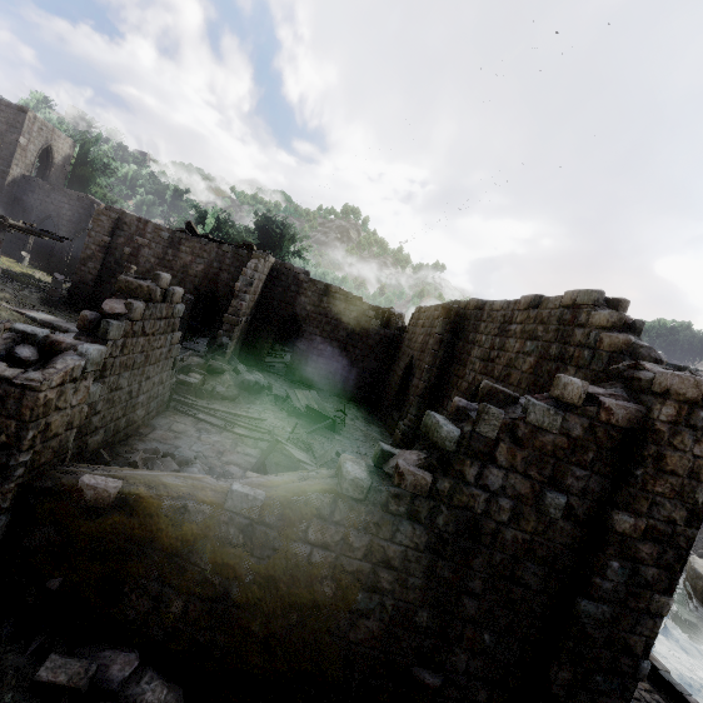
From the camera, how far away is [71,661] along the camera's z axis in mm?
5399

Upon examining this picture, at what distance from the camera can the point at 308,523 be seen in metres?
6.18

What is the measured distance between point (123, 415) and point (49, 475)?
361 centimetres

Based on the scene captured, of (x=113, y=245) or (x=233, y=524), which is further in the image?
(x=113, y=245)

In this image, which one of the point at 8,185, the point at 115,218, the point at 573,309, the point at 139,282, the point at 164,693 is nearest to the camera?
the point at 164,693

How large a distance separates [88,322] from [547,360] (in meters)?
9.80

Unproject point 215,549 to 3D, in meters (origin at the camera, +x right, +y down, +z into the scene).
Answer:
(-2.02, 2.94, 6.06)

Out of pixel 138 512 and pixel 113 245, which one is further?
pixel 113 245

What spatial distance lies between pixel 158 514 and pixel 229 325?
14.7 meters

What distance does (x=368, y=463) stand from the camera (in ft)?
48.6

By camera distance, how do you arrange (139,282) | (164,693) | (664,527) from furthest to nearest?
(139,282), (664,527), (164,693)

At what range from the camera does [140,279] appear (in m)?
8.82

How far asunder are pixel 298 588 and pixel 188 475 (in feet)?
7.94

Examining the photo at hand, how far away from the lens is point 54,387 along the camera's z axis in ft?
18.0

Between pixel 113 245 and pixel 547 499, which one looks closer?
pixel 547 499

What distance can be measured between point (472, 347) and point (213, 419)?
29.8ft

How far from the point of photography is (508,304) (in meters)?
12.3

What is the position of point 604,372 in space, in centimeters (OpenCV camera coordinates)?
(479, 37, 774)

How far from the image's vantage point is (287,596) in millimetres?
6232

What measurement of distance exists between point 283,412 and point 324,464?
5.15 metres

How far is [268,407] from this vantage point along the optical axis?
58.2ft

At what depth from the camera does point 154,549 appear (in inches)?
237

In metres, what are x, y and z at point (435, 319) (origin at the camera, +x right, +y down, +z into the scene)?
(3.95, -1.53, 18.82)
